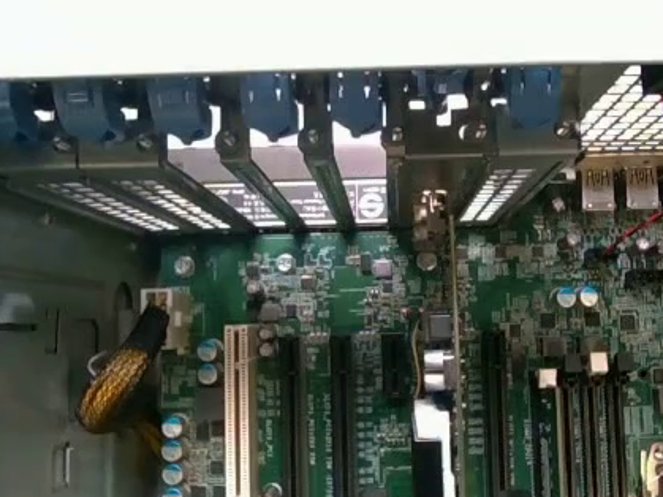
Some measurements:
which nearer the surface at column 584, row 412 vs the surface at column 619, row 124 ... surface at column 619, row 124
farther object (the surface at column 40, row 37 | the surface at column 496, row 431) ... surface at column 496, row 431
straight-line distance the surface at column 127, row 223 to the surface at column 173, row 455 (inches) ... 3.6
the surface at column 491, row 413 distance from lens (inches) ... 9.5
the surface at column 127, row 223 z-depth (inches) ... 9.3
